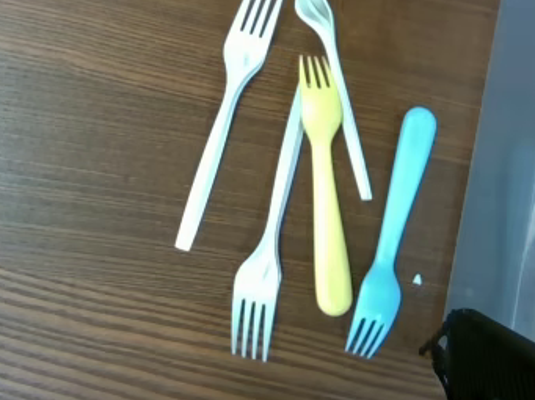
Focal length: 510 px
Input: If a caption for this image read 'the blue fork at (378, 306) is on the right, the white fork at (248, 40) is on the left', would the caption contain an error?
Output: no
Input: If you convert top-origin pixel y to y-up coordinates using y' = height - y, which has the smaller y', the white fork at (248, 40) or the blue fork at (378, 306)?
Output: the blue fork
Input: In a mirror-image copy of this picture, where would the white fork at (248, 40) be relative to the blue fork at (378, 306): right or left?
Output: right
